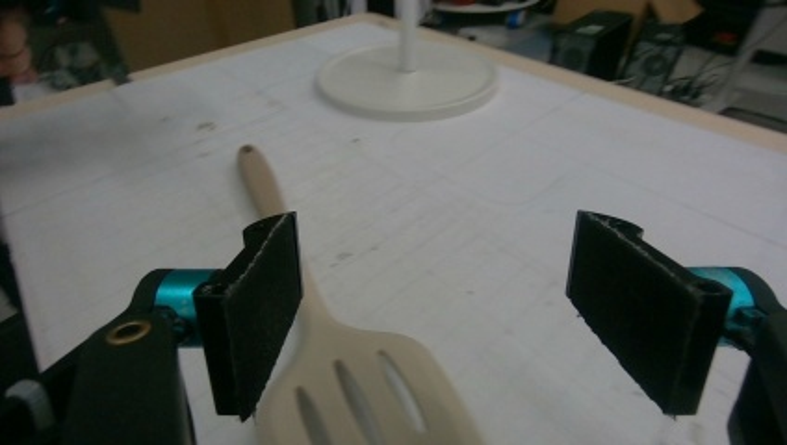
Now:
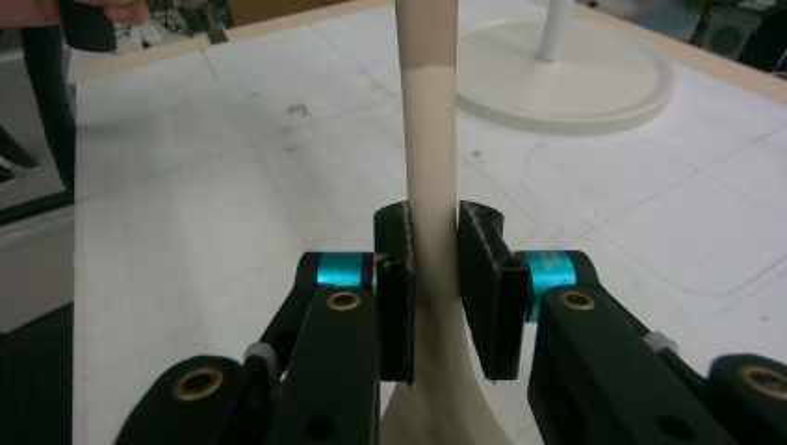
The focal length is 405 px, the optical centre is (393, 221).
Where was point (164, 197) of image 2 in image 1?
[92, 202]
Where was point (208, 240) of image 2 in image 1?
[139, 225]
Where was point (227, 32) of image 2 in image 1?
[129, 75]
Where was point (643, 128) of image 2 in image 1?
[478, 111]
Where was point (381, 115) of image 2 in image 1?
[278, 123]
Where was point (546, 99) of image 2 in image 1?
[406, 97]
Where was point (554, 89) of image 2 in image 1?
[412, 90]
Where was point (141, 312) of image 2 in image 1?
[87, 282]
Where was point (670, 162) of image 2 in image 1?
[496, 129]
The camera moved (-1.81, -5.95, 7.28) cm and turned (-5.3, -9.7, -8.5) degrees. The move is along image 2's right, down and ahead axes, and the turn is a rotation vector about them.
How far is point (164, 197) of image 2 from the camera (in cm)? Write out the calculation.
Match in image 1: (92, 202)
Lens distortion: small
Without the rotation = (92, 202) rotated by (5.3, 9.7, 8.5) degrees = (192, 132)
Disparity in y = 132 - 197 = -65 px
Pixels from centre = 132 - 221 = -89 px
Depth = (focal length * move down - pixels from centre * move ahead) / disparity = (405 * (-5.95) - (-89) * 7.28) / (-65) = (-2409.75 - (-647.92)) / (-65) = -1761.83 / (-65) = 27.1 cm
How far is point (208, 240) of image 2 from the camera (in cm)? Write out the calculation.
Match in image 1: (139, 225)
Lens distortion: small
Without the rotation = (139, 225) rotated by (5.3, 9.7, 8.5) degrees = (229, 159)
Disparity in y = 159 - 240 = -81 px
Pixels from centre = 159 - 221 = -62 px
Depth = (focal length * move down - pixels from centre * move ahead) / disparity = (405 * (-5.95) - (-62) * 7.28) / (-81) = (-2409.75 - (-451.36)) / (-81) = -1958.39 / (-81) = 24.2 cm
